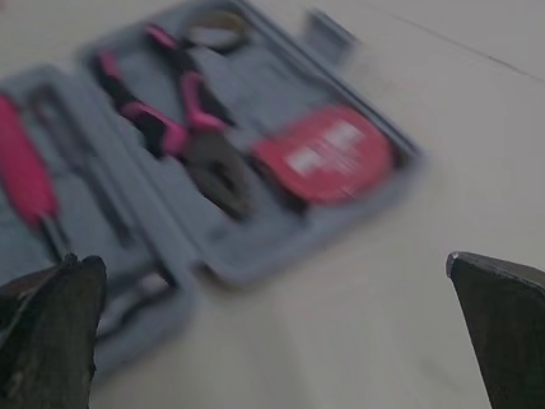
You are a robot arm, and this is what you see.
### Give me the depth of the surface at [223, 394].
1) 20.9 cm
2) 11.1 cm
1

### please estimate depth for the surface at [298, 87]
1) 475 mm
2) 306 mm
2

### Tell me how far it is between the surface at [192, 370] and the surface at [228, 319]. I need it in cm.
2.8 cm.

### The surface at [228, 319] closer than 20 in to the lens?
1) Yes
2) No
1

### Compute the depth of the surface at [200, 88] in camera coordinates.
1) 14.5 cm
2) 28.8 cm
2

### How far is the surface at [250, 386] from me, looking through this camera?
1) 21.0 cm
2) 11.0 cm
1

